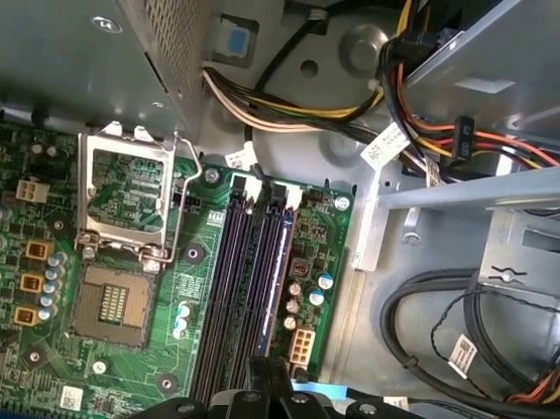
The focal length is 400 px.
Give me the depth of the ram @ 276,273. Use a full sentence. The z-distance from the camera to the ram @ 276,273 is 19.3 centimetres.
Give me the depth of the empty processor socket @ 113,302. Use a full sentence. The z-distance from the camera to the empty processor socket @ 113,302 is 21.9 centimetres.
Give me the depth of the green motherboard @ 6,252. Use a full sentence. The z-distance from the camera to the green motherboard @ 6,252 is 21.7 centimetres.
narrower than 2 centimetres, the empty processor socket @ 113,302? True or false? false
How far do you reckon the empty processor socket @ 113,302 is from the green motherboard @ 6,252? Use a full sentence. The 3D distance between the empty processor socket @ 113,302 and the green motherboard @ 6,252 comes to 6.5 centimetres.
